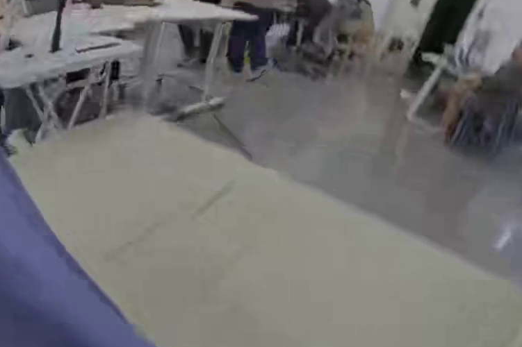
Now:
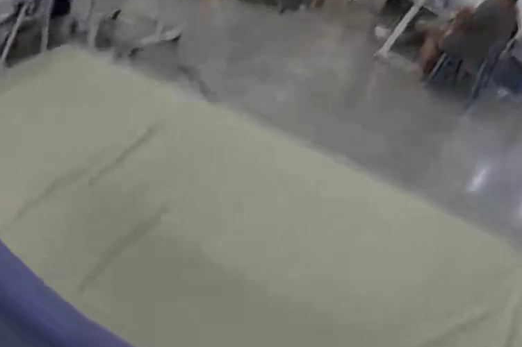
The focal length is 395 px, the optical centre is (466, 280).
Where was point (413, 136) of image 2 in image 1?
[440, 195]
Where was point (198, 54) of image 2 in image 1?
[240, 120]
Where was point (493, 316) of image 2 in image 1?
[506, 343]
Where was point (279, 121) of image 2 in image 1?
[319, 183]
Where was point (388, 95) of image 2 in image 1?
[416, 157]
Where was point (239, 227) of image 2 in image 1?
[302, 271]
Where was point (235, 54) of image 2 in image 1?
[274, 120]
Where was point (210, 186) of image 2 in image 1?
[276, 239]
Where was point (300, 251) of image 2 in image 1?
[350, 291]
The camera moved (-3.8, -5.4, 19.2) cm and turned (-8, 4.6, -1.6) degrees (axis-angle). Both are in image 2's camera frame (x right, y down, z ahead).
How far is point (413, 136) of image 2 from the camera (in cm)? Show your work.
In image 1: (440, 195)
Lens distortion: too large to triangulate
Depth ≈ 253.4 cm
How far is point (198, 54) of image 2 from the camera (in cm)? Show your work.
In image 1: (240, 120)
Lens distortion: too large to triangulate
Depth ≈ 193.7 cm
